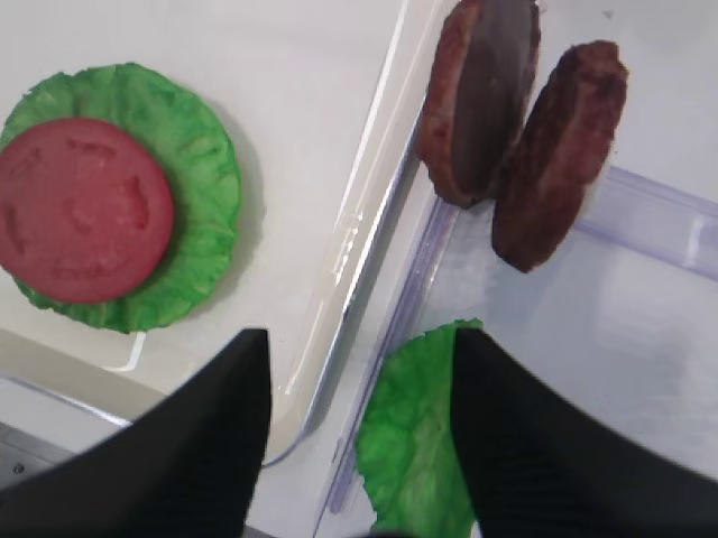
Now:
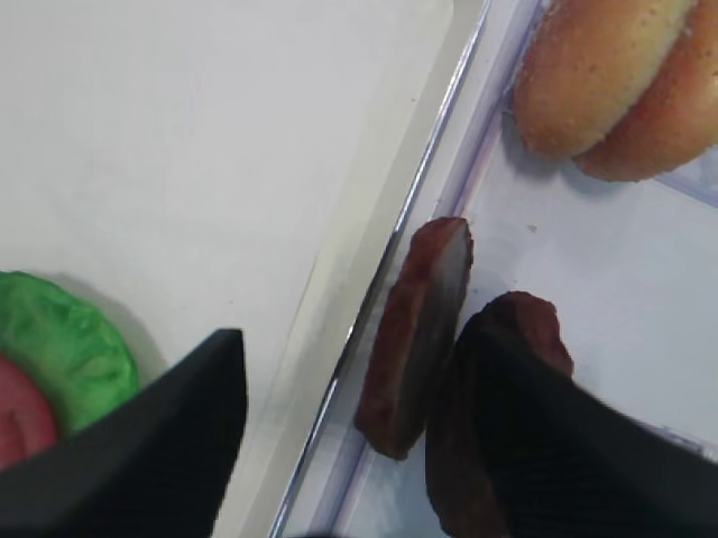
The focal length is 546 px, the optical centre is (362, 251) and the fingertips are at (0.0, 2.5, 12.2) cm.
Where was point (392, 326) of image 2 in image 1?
[447, 48]
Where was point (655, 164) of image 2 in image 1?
out of view
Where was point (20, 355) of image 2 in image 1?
[139, 136]
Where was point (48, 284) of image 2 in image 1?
[156, 74]
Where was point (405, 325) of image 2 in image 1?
[459, 43]
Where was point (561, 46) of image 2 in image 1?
out of view
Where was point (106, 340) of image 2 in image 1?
[205, 122]
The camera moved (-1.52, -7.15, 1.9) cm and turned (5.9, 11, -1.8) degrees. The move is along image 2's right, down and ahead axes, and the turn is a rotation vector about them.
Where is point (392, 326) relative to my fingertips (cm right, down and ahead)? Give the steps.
In image 1: (447, 48)
Lens distortion: small
Corrected for the turn = (447, 48) rotated by (-5.9, -11, 1.8) degrees = (346, 113)
Disparity in y = 113 - 326 = -213 px
Pixels from centre = 113 - 251 = -138 px
Depth = (focal length * move down - pixels from centre * move ahead) / disparity = (546 * (-7.15) - (-138) * 1.9) / (-213) = (-3903.9 - (-262.2)) / (-213) = -3641.7 / (-213) = 17.1 cm
Right of the camera = (x - centre x) * depth / focal length = (392 - 362) * 17.1 / 546 = 0.9 cm
Down from the camera = (y - centre y) * depth / focal length = (326 - 251) * 17.1 / 546 = 2.3 cm
From the fingertips = (right, down, depth) - fingertips = (0.9, 2.3, 17.1) - (0.0, 2.5, 12.2) = (0.9, -0.2, 4.9) cm
If I closed now, would that point be between the fingertips? no
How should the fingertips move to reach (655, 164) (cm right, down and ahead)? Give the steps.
In image 1: out of view, so can't triangulate
Depth ≈ 20.1 cm
Right of the camera = (x - centre x) * depth / focal length = (655 - 362) * 20.1 / 546 = 10.8 cm
Down from the camera = (y - centre y) * depth / focal length = (164 - 251) * 20.1 / 546 = -3.2 cm
From the fingertips = (right, down, depth) - fingertips = (10.8, -3.2, 20.1) - (0.0, 2.5, 12.2) = (10.8, -5.7, 7.9) cm
If I closed now, would that point be between the fingertips? no
